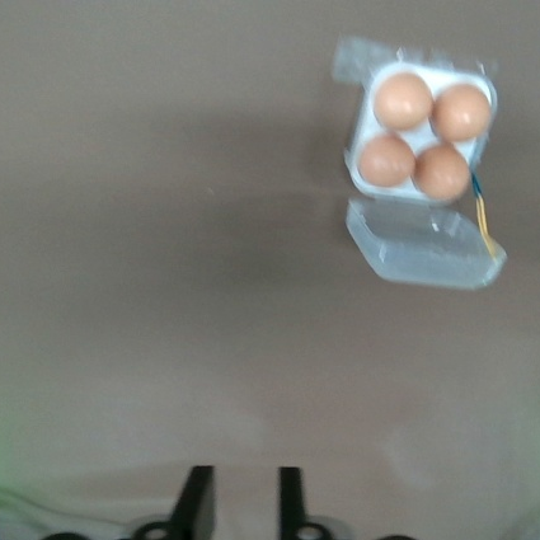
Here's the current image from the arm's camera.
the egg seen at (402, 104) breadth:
43mm
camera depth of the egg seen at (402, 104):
359mm
